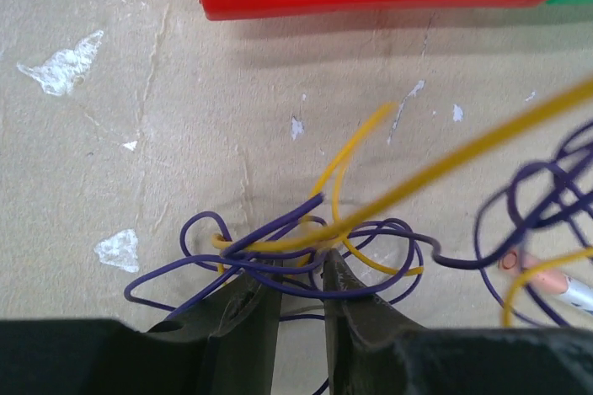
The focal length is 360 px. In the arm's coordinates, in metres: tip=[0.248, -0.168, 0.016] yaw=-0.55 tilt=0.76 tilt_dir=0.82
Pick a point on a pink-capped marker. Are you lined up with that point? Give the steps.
Pink-capped marker: pixel (552, 281)
Going straight down, the gripper lands at: (301, 257)
Offset right in the picture ≈ 0.118 m
Offset up in the picture ≈ -0.017 m
Picture right, in the arm's axes = (cos(yaw), sin(yaw)) = (cos(-0.55), sin(-0.55)) = (0.853, -0.523)
Picture up, in the arm's axes = (-sin(yaw), cos(yaw)) = (0.523, 0.853)
Move = offset right · picture right + offset up · picture up = 0.118 · (0.853, -0.523) + (-0.017) · (0.523, 0.853) = (0.092, -0.076) m
Target = tip + move = (0.248, -0.168) + (0.092, -0.076) = (0.340, -0.244) m
Length of the move = √(0.092² + (-0.076)²) = 0.119 m
Lined up (within 0.02 m)? 0.119 ≥ 0.02, so no
